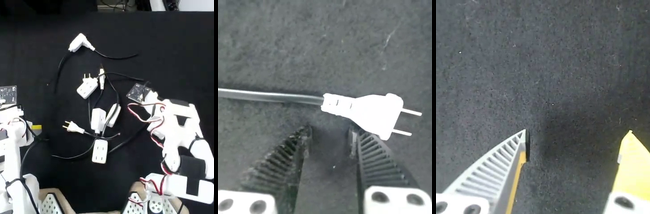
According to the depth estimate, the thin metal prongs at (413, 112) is 0.118 meters from the camera.
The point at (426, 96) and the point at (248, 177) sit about 0.100 meters from each other.
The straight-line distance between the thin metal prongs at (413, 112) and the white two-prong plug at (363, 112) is 0.032 meters.
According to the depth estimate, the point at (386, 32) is 0.098 meters from the camera.
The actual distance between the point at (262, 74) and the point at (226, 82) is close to 0.018 meters.
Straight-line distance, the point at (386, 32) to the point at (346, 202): 0.113 meters.
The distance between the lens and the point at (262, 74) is 0.100 meters.
